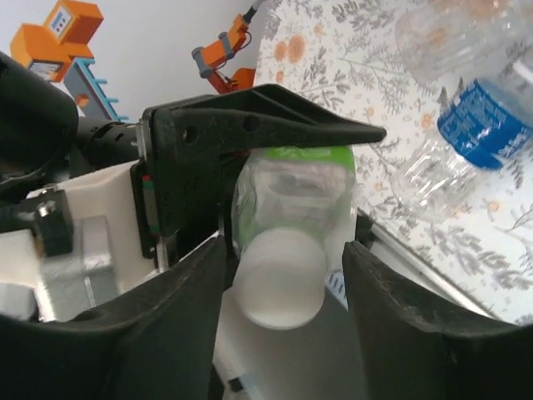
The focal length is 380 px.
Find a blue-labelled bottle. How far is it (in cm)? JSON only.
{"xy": [487, 126], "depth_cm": 28.1}
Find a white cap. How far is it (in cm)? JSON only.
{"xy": [278, 276], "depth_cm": 12.8}
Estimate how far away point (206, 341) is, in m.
0.111
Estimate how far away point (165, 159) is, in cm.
16.4
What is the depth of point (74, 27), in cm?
53.7
